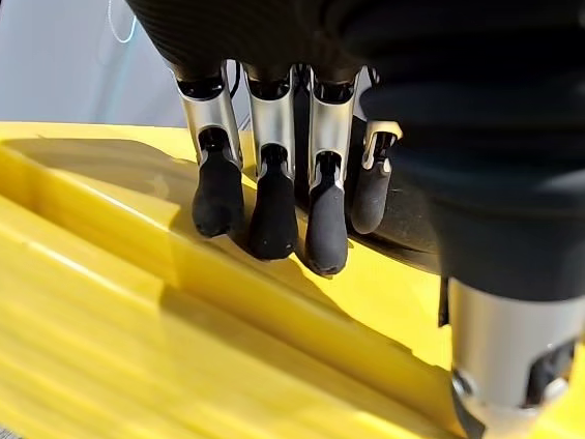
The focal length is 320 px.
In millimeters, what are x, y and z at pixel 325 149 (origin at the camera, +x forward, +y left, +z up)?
(122, -12, 26)

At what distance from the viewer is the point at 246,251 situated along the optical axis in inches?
3.50

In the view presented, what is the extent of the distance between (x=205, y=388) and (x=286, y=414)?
20mm

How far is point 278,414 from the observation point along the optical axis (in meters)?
0.08

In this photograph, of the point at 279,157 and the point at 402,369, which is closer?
the point at 402,369

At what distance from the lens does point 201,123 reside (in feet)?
0.38

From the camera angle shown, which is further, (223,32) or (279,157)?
(279,157)

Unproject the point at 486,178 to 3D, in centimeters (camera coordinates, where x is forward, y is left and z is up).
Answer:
(4.7, -2.8, 0.6)

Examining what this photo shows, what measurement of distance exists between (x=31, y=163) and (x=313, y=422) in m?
0.09

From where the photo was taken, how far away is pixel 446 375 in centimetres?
7.9

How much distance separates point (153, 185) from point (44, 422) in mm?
72

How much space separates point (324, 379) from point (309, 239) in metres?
0.04

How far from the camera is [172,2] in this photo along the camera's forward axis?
2.66 inches

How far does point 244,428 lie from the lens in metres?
0.07

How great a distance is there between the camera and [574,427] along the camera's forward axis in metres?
0.09

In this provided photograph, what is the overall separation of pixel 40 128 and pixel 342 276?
0.11m

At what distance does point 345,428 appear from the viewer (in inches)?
2.95

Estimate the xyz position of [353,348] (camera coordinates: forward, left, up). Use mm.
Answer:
(80, -15, -32)

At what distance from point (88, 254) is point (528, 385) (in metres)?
0.09

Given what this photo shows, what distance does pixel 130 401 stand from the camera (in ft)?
0.24
